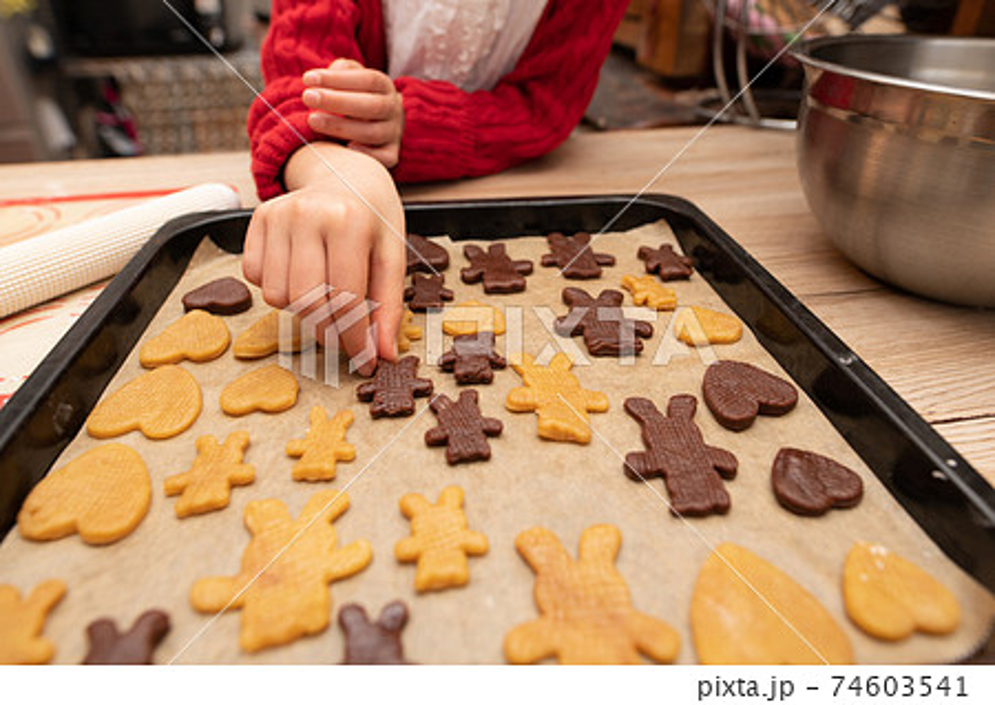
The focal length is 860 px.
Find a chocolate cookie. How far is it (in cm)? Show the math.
Pixel: (679, 458)
Edge pixels: (640, 398), (719, 513)
Apparent span = sqrt((719 - 640)^2 + (513 - 398)^2) = 140 px
Physical span ≈ 6.0 cm
Distance = focal length * physical span / apparent span = 860 * 6.0 / 140 = 36.9 cm
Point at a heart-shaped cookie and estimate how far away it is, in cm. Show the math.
Pixel: (759, 615)
Edge pixels: (695, 586), (852, 657)
Apparent span = sqrt((852 - 695)^2 + (657 - 586)^2) = 172 px
Physical span ≈ 6.2 cm
Distance = focal length * physical span / apparent span = 860 * 6.2 / 172 = 31.0 cm
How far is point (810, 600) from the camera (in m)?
0.314
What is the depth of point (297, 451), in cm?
37.8
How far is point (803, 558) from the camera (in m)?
0.333
